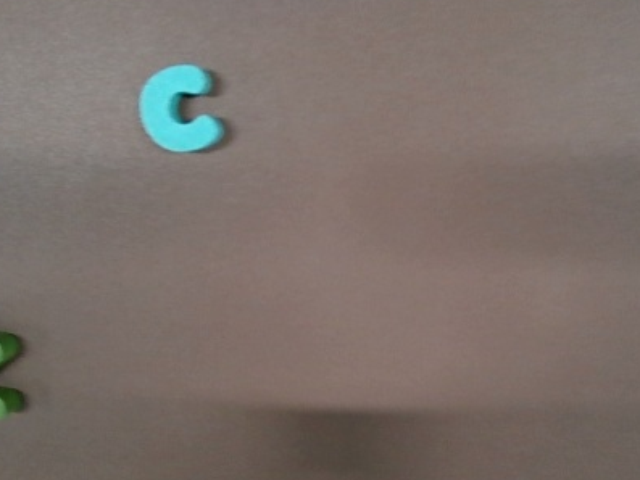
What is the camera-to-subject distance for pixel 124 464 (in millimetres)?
219

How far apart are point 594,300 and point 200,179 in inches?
5.05

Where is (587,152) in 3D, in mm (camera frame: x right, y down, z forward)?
(79, -26, 184)

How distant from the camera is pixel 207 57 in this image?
0.637 feet

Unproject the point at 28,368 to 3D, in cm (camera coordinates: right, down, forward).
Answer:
(-10.2, 4.5, 21.8)

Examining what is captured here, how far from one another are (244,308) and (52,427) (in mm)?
85

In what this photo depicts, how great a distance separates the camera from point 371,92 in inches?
7.45

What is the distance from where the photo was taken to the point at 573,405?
195mm

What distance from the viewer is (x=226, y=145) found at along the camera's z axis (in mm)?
197

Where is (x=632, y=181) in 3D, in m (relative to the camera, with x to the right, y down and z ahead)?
(0.093, -0.017, 0.183)

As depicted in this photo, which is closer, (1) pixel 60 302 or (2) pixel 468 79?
(2) pixel 468 79

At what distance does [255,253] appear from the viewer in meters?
0.201

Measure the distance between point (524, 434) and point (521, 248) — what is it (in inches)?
2.44

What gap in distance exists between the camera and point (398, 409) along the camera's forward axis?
0.664 ft

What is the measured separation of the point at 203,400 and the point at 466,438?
89 millimetres

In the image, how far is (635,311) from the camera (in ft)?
0.617

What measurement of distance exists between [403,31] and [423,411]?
0.389 ft

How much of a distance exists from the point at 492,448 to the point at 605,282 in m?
0.065

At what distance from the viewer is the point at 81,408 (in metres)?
0.217

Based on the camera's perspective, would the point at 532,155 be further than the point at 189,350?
No
